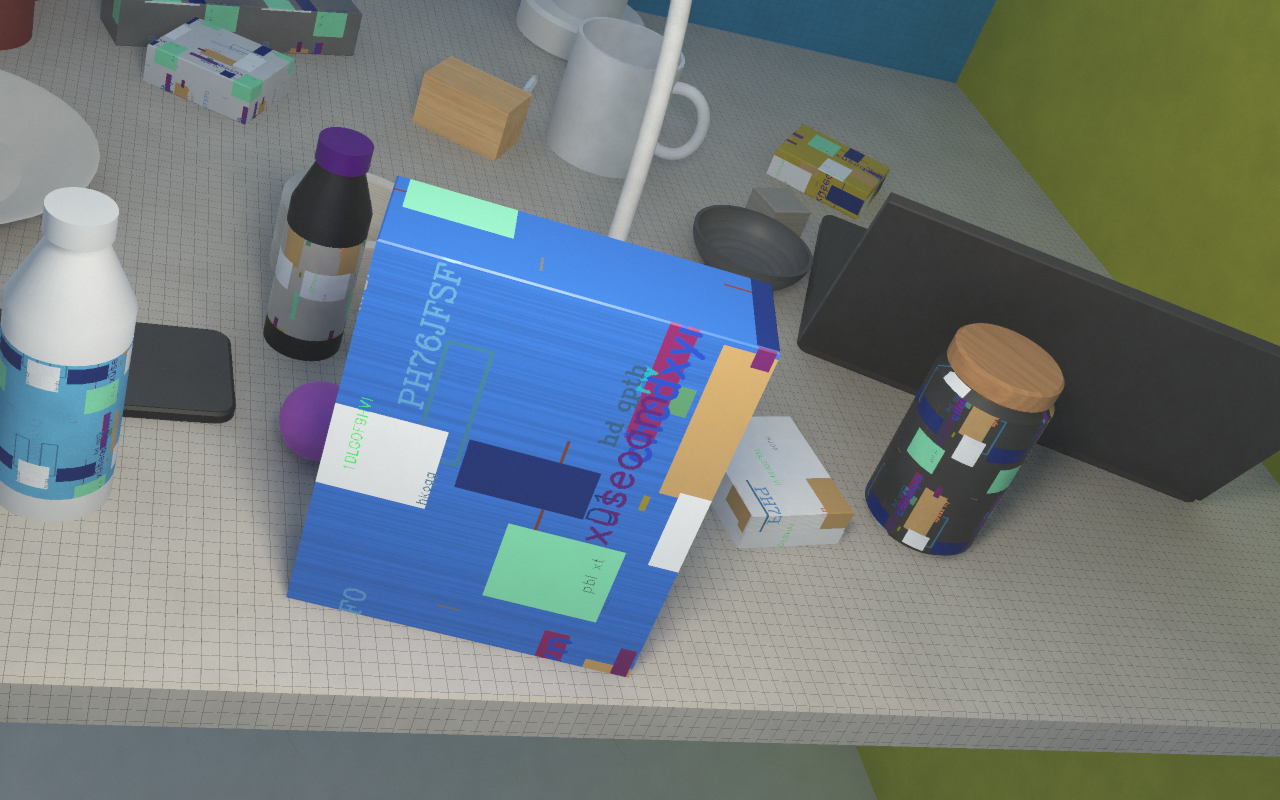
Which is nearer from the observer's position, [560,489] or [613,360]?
[613,360]

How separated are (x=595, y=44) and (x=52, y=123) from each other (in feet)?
1.41

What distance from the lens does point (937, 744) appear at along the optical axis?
792mm

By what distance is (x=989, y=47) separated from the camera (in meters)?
1.53

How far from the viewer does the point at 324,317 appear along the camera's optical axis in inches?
32.31

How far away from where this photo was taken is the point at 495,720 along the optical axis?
694mm

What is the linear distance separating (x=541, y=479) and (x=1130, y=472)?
0.55 metres

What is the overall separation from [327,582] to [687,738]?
20.2 cm

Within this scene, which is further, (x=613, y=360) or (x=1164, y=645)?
(x=1164, y=645)

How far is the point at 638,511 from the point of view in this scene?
0.66m

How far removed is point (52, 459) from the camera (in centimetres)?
65.6

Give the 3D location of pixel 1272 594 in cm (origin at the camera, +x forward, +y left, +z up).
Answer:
(97.4, -43.1, -13.2)

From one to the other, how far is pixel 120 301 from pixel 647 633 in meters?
0.29

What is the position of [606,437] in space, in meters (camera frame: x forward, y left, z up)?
(0.630, 0.015, -0.016)

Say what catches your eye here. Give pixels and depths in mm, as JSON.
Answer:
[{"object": "mug", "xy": [613, 98], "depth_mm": 1100}]

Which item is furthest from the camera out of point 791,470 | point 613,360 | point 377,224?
point 377,224

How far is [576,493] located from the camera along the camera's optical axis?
2.129 feet

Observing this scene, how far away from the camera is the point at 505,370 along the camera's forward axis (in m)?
0.61
